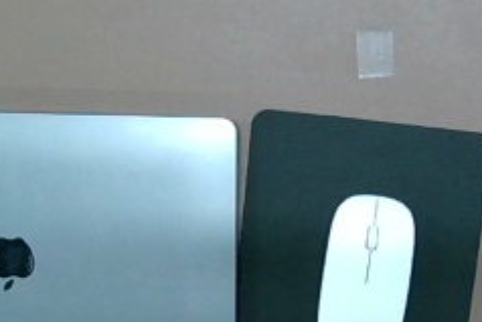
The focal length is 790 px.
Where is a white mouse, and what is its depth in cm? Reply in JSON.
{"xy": [369, 237], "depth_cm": 53.6}
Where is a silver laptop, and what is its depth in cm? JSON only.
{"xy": [5, 262], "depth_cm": 53.9}
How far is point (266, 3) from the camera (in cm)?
51.8
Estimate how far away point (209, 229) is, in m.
0.53
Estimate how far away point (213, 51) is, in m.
0.52
